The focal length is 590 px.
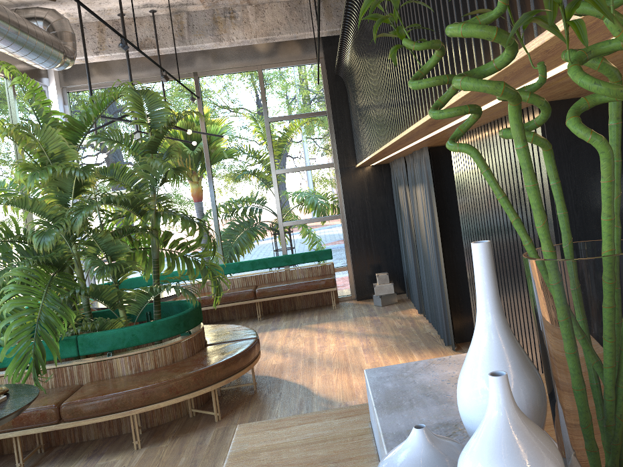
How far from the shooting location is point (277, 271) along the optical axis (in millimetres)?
9187

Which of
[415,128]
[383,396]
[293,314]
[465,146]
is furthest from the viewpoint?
[293,314]

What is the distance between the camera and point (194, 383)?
479 cm

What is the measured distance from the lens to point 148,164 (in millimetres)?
5654

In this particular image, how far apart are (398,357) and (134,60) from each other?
6080 millimetres

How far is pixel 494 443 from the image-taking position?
2.70ft

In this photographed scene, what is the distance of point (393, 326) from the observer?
23.6ft

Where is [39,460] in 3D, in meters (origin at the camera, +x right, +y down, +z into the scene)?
(-2.03, 1.70, 4.83)

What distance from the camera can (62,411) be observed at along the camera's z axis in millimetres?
4556

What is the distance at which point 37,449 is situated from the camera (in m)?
4.92

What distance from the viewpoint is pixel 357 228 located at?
357 inches

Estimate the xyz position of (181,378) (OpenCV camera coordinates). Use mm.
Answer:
(-983, 1099, 4745)

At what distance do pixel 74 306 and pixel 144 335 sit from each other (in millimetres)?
1325

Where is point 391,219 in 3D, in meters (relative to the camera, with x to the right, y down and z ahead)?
(1.23, -0.21, 9.06)

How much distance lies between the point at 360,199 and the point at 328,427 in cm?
740

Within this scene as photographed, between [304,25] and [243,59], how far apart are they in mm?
1260

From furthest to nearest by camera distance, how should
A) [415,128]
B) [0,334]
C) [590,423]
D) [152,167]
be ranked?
[152,167]
[0,334]
[415,128]
[590,423]

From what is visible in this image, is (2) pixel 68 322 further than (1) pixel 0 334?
Yes

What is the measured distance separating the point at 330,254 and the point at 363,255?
20.2 inches

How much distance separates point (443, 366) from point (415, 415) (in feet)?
1.07

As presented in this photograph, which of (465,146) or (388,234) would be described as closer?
(465,146)

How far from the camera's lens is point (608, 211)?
0.83 meters

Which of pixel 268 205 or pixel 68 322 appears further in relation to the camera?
pixel 268 205
